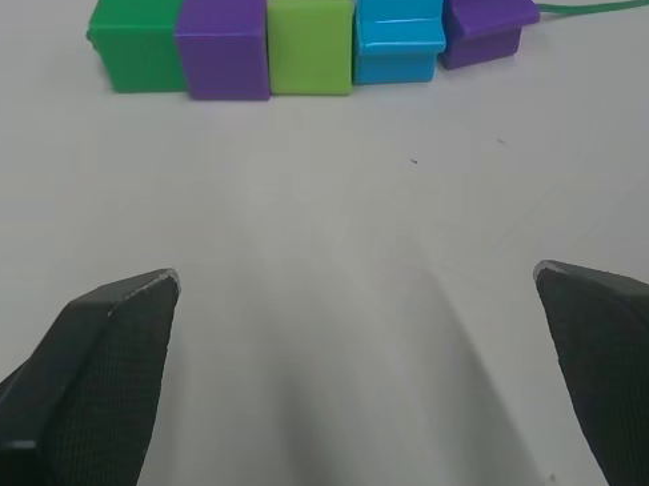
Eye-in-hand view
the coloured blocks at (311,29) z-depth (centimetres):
17.9
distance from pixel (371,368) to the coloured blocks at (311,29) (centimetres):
11.4
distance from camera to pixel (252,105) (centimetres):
19.5
